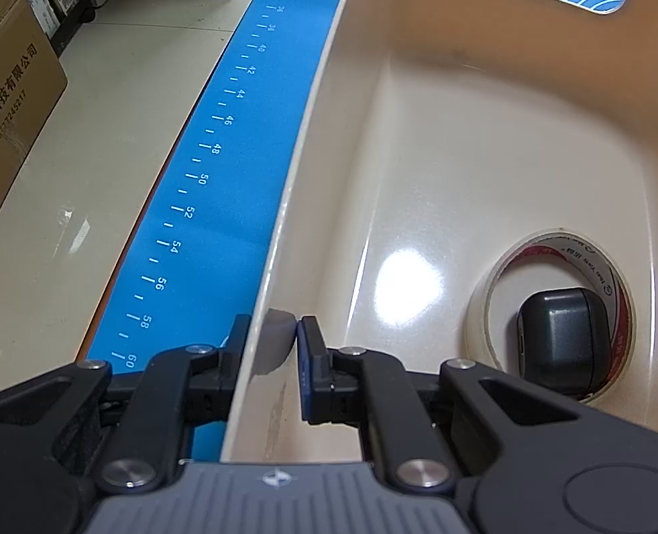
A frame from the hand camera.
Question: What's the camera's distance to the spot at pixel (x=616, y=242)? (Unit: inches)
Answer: 9.3 in or so.

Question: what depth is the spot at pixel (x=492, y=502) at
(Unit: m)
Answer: I'd estimate 0.056 m.

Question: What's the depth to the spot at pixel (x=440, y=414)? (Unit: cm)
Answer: Somewhere near 8.8 cm.

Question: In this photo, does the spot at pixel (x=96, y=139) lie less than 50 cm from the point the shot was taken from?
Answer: no

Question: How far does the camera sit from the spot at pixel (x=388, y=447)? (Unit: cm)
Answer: Estimated at 6.8 cm.

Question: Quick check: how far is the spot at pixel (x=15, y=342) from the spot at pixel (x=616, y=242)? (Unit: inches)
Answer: Just about 28.8 in.

